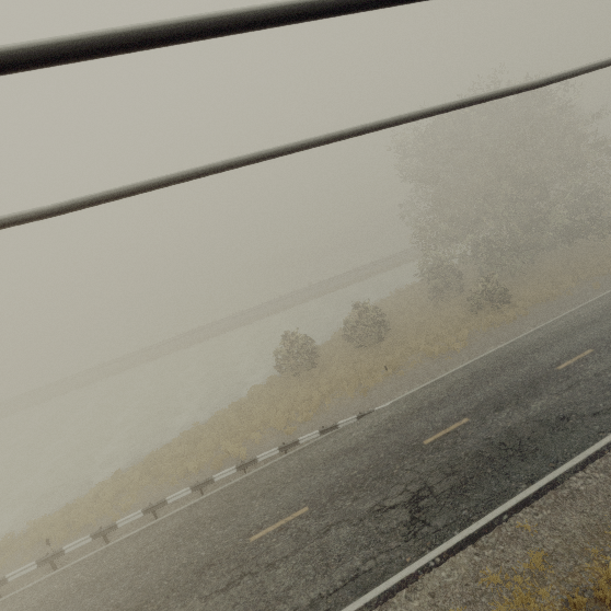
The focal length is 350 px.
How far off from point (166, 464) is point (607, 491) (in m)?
18.3

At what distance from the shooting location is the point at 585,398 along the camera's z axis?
1401 centimetres

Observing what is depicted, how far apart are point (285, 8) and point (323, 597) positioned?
496 inches

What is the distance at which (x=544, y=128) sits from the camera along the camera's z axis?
26.4m

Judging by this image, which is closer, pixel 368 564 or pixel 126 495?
pixel 368 564

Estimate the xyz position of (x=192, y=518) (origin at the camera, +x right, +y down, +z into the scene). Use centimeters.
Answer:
(-458, 857, 1418)

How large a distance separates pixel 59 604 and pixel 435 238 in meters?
31.4

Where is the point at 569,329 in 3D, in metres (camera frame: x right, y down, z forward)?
(14.09, 1.25, 19.11)

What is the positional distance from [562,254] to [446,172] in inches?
535

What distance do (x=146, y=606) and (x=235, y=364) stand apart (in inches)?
838

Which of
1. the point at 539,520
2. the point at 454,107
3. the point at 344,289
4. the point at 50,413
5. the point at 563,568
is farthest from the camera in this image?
the point at 344,289

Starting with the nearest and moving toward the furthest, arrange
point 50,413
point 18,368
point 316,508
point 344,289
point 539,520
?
point 539,520
point 316,508
point 50,413
point 344,289
point 18,368

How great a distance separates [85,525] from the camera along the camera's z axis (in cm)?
1611

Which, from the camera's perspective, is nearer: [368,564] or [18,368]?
[368,564]

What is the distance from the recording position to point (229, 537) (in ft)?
41.6

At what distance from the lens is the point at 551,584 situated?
28.8ft

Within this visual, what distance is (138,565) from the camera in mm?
12691

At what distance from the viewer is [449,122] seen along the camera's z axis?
27.9m

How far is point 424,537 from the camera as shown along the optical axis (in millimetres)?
10681

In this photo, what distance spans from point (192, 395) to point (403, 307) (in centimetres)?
1947

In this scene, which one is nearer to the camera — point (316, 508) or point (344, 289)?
point (316, 508)
